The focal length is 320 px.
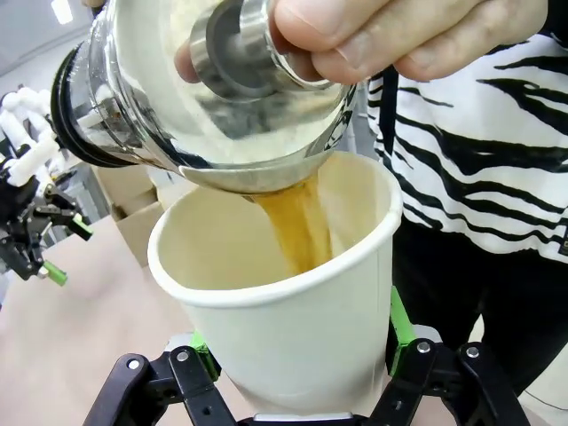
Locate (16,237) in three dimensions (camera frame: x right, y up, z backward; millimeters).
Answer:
(-343, -23, -311)

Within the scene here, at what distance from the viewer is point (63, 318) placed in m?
0.430

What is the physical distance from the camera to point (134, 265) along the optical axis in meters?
0.520

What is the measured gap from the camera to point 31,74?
4079 millimetres

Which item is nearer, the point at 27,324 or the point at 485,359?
the point at 485,359

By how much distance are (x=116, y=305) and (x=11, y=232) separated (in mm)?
195

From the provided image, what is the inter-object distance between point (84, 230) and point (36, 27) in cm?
594.1

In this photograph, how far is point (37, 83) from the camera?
421.5cm

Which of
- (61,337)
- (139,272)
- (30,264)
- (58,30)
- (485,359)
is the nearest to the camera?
(485,359)

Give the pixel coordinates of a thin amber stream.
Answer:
(297,226)

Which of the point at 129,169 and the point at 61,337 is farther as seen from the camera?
the point at 129,169

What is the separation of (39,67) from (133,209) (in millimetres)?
6066

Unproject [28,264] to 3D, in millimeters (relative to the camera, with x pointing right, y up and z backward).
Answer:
(-319, -56, -311)

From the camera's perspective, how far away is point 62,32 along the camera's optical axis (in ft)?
13.050

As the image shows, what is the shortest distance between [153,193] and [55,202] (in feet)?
0.693

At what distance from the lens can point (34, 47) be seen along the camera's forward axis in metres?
3.785

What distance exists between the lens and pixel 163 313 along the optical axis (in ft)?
1.310

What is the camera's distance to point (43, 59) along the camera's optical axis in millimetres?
4107
